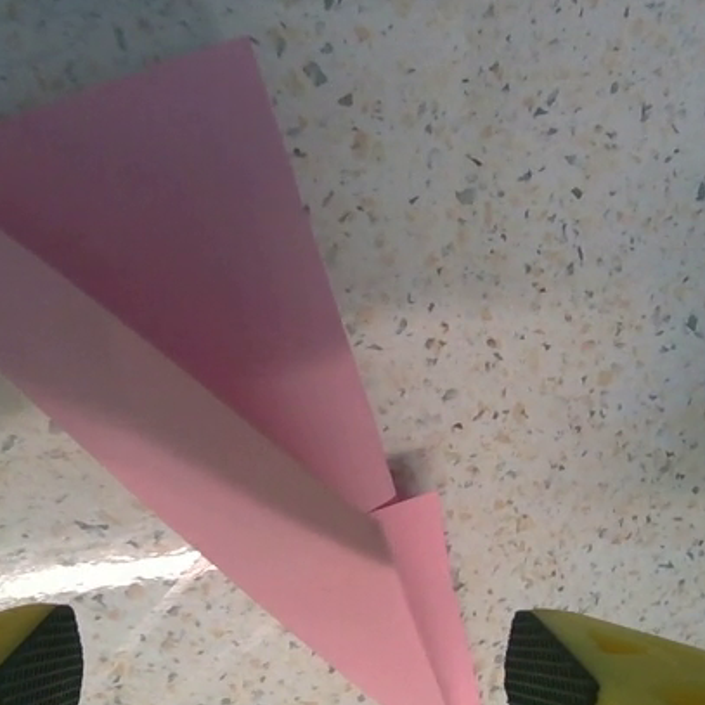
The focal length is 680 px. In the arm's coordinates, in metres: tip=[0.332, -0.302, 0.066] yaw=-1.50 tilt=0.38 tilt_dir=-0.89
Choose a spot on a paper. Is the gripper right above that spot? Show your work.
Paper: pixel (113, 239)
Spot straight below the gripper: (217, 496)
Gap right in the picture ≈ -0.017 m
Gap up in the picture ≈ 0.052 m
Picture right, in the arm's axes = (cos(yaw), sin(yaw)) = (cos(-1.50), sin(-1.50)) = (0.071, -0.997)
Picture up, in the arm's axes = (-sin(yaw), cos(yaw)) = (0.997, 0.071)
Move = gap right · picture right + gap up · picture up = -0.017 · (0.071, -0.997) + 0.052 · (0.997, 0.071) = (0.051, 0.021) m
New position = tip + move = (0.332, -0.302) + (0.051, 0.021) = (0.383, -0.281) m
Distance to move = √(0.051² + 0.021²) = 0.055 m
Lined up (within 0.02 m)? 0.055 ≥ 0.02, so no
